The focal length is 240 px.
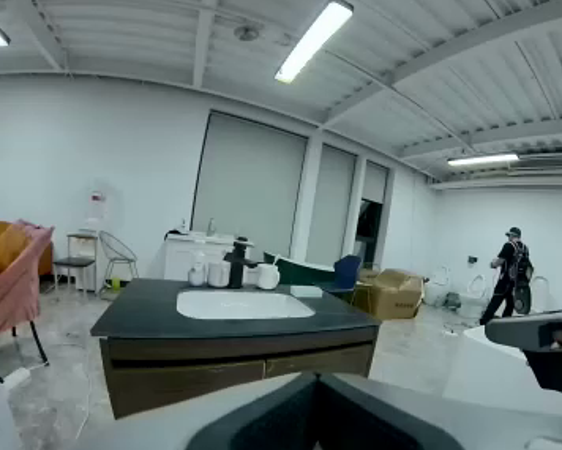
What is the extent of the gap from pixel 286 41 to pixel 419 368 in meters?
3.409

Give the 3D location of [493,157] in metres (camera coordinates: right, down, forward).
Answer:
(3.074, -1.133, 2.706)

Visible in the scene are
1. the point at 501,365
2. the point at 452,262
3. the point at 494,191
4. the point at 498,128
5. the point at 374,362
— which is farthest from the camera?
the point at 452,262

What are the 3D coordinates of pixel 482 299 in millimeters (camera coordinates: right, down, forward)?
(3387, 1176, 3038)

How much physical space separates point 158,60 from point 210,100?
88.3cm

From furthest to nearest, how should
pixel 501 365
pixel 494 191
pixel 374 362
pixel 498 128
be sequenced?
pixel 494 191 → pixel 498 128 → pixel 374 362 → pixel 501 365

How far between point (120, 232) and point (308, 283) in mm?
2531

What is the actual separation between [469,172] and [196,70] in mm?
5195

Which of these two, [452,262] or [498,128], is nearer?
[498,128]

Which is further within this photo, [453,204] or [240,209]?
[453,204]

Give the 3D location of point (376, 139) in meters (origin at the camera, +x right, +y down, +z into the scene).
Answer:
(1.663, -1.571, 3.998)

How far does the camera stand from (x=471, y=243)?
3906 millimetres

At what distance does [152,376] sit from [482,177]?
18.521 feet

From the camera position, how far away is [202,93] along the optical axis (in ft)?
10.659

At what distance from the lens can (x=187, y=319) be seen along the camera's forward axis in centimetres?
56.7

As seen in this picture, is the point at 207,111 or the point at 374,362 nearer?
the point at 374,362

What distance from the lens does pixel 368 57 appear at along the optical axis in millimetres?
2180

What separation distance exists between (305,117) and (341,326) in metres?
3.495

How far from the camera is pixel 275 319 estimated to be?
25.41 inches

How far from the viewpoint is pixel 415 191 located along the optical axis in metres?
4.627

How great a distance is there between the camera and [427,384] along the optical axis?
4.461 ft

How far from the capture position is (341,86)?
2831 millimetres

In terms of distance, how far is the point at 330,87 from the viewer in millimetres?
2921
